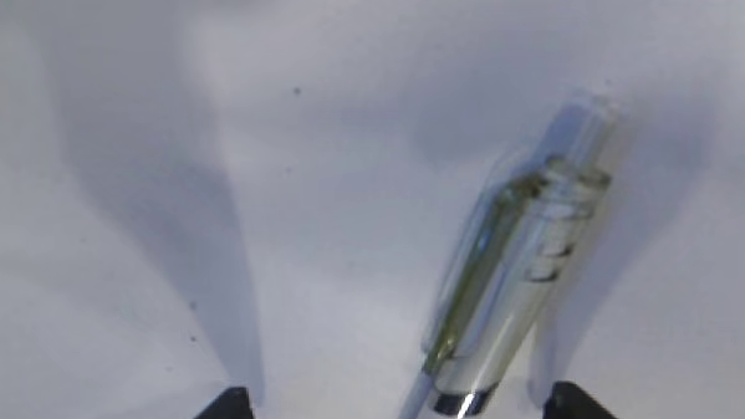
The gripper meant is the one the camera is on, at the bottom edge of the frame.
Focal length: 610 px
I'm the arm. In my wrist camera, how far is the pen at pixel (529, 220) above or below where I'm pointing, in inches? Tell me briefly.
A correction of 1.6 in up.
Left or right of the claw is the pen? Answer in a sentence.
That's right.
